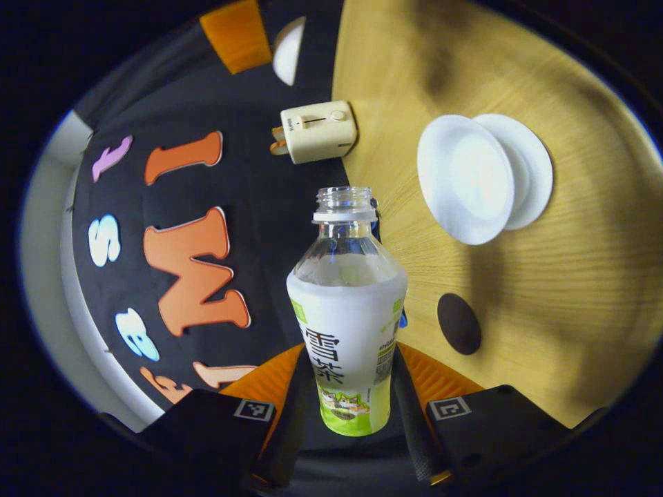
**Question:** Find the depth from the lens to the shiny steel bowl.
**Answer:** I can't answer that: there isn't a shiny steel bowl in the photo.

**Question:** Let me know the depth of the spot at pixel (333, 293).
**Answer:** Around 3.1 inches.

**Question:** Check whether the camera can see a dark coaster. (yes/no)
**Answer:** yes

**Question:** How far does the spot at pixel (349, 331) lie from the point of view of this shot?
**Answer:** It's roughly 3.2 inches from the lens.

